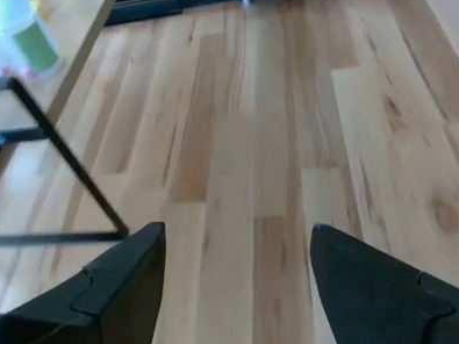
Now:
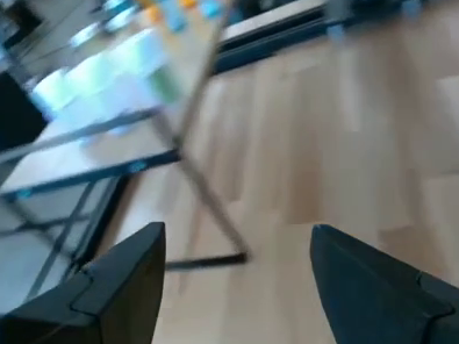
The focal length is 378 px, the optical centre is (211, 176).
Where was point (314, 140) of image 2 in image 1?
[209, 115]
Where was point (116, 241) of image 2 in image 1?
out of view
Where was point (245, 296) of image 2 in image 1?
hidden
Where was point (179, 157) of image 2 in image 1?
[50, 133]
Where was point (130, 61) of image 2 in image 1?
out of view
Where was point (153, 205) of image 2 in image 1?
[33, 168]
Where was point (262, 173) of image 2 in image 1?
[153, 145]
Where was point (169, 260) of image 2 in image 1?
[44, 233]
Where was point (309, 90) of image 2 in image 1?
[212, 59]
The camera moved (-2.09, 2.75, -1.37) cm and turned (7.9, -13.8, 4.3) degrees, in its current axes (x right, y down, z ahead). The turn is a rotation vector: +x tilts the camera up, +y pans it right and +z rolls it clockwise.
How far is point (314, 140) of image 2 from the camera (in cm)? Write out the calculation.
Same point in image 1: (209, 115)
Lens distortion: small
With the camera's turn undone = (209, 115) rotated by (-7.9, 13.8, -4.3) degrees = (298, 164)
Shift in y = 164 - 140 = 24 px
Pixels from centre = 164 - 176 = -12 px
Depth = (focal length × move down - pixels from centre × move ahead) / shift = (378 × 2.75 - (-12) × (-1.37)) / 24 = (1039.5 - 16.44) / 24 = 1023.06 / 24 = 42.6 cm
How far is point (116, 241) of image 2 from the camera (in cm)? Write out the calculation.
Same point in image 1: out of view, so can't triangulate
Depth by eye ≈ 45.5 cm
